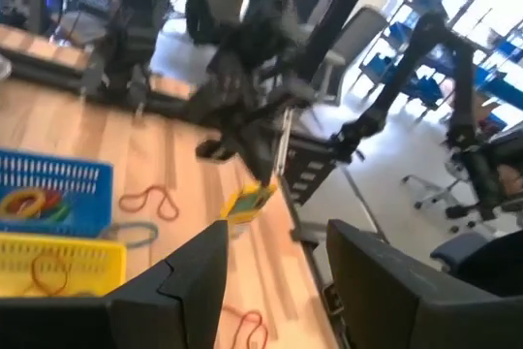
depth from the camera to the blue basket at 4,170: 0.399m
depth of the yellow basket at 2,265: 0.333m
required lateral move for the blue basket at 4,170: Left
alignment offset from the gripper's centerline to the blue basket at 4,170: Left by 0.331m, down by 0.072m
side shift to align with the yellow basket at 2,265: Left by 0.279m
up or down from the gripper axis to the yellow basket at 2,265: Down
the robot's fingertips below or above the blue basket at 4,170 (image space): Below
